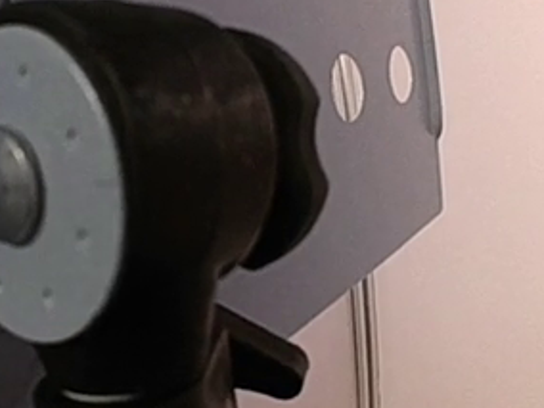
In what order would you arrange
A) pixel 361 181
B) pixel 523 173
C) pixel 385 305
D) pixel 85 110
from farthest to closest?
pixel 385 305
pixel 523 173
pixel 361 181
pixel 85 110

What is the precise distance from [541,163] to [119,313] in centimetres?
66.8

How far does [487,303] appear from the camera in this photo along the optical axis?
0.739 metres

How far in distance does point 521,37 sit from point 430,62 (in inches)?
19.05

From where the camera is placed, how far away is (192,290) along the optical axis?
5.0cm

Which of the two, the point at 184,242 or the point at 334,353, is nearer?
the point at 184,242

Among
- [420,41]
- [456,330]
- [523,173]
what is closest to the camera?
[420,41]

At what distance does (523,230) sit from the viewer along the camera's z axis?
0.679 metres

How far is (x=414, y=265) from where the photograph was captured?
34.05 inches

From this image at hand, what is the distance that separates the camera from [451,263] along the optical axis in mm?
794

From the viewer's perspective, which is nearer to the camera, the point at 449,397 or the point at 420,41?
the point at 420,41

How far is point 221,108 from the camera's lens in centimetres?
4.8

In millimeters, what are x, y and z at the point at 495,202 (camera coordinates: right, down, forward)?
(256, -2, 716)

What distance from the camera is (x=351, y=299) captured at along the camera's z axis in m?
0.966

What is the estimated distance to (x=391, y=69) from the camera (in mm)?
202

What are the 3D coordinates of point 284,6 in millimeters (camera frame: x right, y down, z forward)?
(4, -46, 149)

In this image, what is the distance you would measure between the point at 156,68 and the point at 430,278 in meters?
0.827

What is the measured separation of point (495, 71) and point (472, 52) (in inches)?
1.65

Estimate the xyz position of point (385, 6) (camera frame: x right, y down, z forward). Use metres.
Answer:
(0.037, -0.061, 0.196)

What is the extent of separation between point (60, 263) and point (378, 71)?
0.160 meters

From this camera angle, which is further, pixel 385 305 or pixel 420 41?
pixel 385 305

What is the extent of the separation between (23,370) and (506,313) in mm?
699

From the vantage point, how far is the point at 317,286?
6.81 inches
